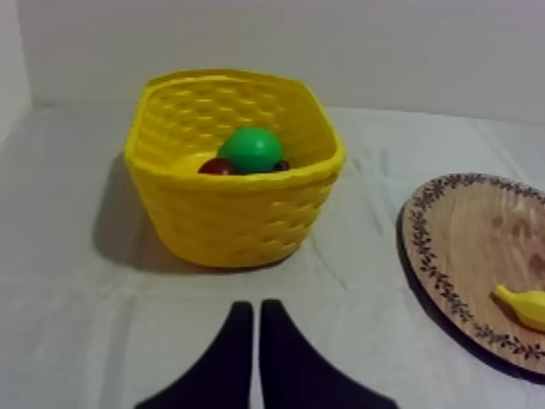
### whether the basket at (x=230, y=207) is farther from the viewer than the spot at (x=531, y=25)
no

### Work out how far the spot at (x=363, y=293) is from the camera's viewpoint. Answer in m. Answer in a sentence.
Along the camera's viewing axis, the spot at (x=363, y=293) is 0.365 m out.

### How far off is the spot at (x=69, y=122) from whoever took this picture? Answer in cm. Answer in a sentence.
In camera coordinates, the spot at (x=69, y=122) has a depth of 58.0 cm.

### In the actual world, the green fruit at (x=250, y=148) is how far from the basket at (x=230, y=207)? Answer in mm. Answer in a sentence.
The basket at (x=230, y=207) lies at a distance from the green fruit at (x=250, y=148) of about 142 mm.

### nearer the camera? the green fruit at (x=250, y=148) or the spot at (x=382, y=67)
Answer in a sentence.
Between the spot at (x=382, y=67) and the green fruit at (x=250, y=148), the nearer to the camera turns out to be the green fruit at (x=250, y=148).

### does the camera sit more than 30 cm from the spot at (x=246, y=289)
yes

